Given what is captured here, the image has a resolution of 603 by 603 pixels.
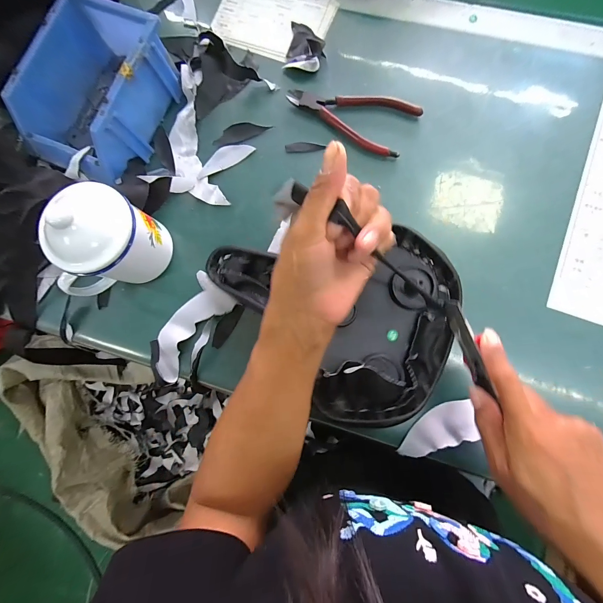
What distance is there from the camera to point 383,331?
0.935 feet

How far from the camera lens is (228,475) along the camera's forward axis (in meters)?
0.248

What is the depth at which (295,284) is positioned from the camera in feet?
0.635

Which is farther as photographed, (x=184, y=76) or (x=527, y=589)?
(x=184, y=76)

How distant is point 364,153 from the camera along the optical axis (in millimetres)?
345

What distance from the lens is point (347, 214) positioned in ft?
0.597

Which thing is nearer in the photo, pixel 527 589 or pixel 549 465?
pixel 527 589

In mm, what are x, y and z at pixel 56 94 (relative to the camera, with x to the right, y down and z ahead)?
(-290, -247, 352)

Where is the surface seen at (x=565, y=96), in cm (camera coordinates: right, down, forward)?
(31.2, -24.2, 32.1)

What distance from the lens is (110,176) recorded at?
336 millimetres

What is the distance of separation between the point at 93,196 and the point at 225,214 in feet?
0.417

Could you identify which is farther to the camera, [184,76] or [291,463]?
[184,76]

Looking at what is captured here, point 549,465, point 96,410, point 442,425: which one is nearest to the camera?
point 549,465

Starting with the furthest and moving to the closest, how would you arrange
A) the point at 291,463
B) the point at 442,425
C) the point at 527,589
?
the point at 442,425 > the point at 291,463 > the point at 527,589

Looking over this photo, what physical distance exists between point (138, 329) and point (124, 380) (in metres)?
0.472

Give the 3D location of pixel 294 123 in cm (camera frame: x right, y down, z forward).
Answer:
(-0.7, -21.9, 35.1)

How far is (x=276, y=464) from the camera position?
0.249 metres

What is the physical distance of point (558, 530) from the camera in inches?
7.16

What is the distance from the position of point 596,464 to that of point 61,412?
928 mm

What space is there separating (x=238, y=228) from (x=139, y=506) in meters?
0.818

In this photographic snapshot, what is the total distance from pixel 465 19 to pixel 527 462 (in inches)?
19.33

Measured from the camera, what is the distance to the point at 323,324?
8.41 inches

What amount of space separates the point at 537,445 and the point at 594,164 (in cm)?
33.1
